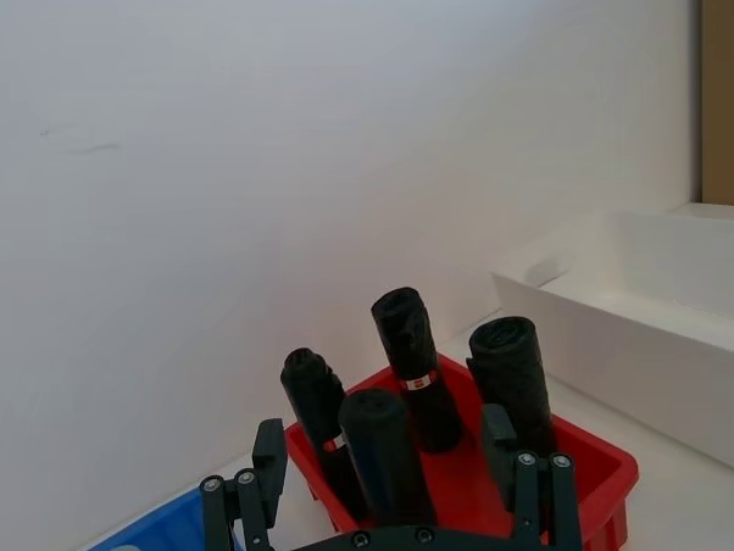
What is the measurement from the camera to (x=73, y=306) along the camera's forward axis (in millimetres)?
426

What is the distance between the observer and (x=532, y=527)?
0.142 metres

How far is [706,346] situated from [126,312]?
472 millimetres

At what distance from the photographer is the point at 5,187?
388mm

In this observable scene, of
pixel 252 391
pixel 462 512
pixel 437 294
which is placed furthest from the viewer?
pixel 437 294

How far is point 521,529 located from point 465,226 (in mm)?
499

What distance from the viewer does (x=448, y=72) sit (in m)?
0.556

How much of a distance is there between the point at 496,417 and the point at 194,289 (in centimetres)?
37.0

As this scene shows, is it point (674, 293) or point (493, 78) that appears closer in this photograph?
point (674, 293)

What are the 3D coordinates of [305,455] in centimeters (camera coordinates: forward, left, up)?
(42.6, 5.5, -15.9)

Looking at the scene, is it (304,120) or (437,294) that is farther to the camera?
(437,294)

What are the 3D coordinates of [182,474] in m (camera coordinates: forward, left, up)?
(0.506, 0.195, -0.211)

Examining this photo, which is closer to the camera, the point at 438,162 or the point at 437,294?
the point at 438,162

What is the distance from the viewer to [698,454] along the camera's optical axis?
38.1 centimetres

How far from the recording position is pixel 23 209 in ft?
1.299

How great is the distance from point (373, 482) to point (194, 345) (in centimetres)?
27.1

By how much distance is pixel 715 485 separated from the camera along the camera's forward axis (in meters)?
0.354

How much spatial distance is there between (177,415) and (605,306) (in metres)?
0.511

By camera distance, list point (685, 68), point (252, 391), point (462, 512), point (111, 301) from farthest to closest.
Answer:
1. point (685, 68)
2. point (252, 391)
3. point (111, 301)
4. point (462, 512)

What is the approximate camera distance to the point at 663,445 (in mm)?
397

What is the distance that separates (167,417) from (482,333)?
337mm

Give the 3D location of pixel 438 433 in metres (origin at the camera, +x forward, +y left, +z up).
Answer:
(0.441, -0.065, -0.144)

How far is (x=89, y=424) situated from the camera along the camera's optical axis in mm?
451
